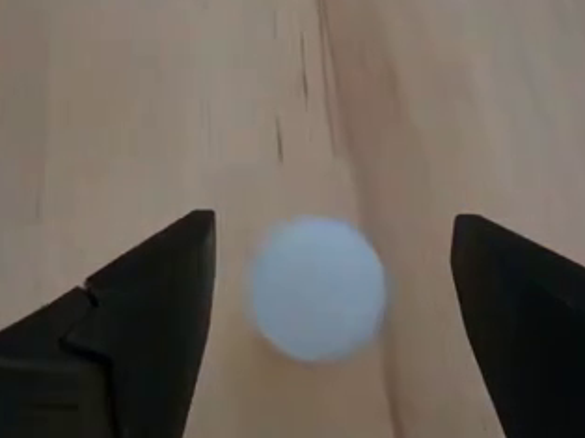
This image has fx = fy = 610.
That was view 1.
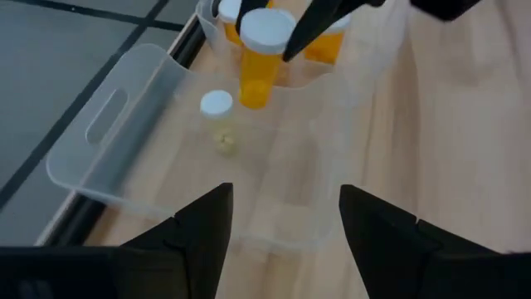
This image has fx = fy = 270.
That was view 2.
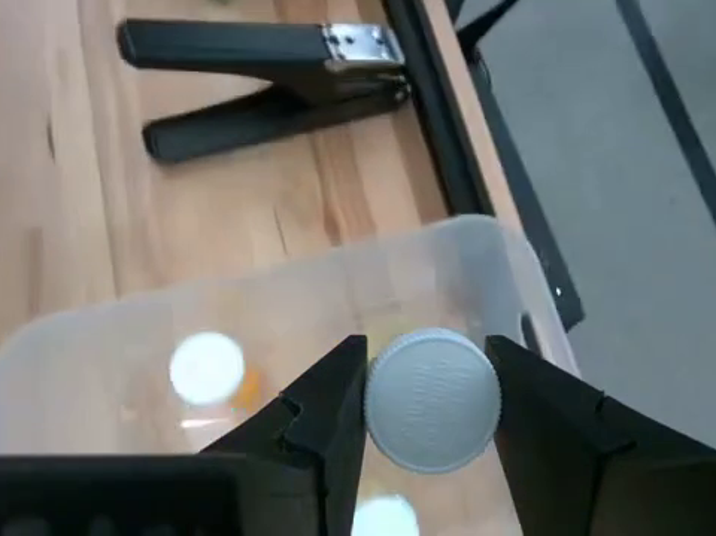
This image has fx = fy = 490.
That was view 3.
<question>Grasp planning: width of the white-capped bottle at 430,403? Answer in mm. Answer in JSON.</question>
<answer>{"value_mm": 25}</answer>
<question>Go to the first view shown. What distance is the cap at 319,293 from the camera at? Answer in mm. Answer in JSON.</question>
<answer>{"value_mm": 113}</answer>
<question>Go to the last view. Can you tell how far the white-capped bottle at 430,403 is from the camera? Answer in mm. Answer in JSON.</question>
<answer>{"value_mm": 86}</answer>
